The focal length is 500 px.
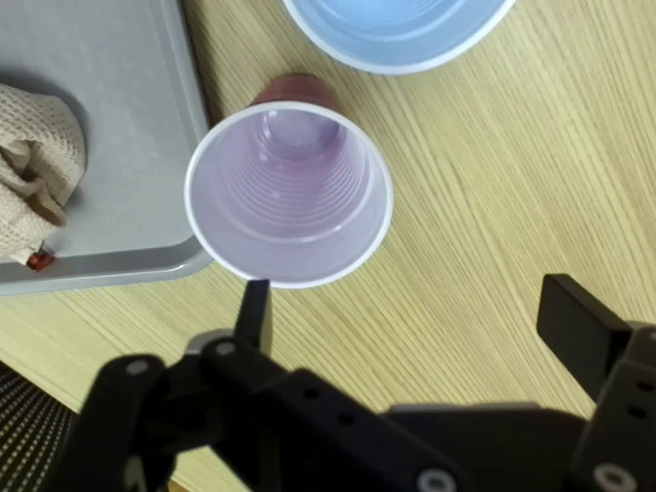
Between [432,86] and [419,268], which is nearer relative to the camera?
[432,86]

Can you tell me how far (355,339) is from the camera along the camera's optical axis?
0.427 m

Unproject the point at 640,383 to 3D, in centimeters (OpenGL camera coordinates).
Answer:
(5.6, -2.5, -9.2)

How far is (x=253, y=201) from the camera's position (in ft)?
0.888

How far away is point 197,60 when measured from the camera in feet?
0.979

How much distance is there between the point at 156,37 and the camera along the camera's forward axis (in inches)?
11.32

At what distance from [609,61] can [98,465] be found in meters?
0.340

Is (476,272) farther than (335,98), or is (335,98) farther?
(476,272)

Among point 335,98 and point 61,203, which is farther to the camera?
point 61,203

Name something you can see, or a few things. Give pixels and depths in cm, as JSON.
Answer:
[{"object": "purple cup", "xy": [290, 195], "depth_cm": 29.0}]

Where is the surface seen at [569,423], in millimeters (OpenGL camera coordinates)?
(43, -32, -91)

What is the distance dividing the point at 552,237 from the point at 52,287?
0.373 metres

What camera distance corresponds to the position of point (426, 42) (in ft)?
0.659

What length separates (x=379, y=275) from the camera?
1.279ft

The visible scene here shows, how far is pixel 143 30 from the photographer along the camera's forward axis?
0.285m

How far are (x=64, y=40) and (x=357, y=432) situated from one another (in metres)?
0.302

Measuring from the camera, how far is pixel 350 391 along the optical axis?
0.462 m

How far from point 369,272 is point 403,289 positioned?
33 millimetres
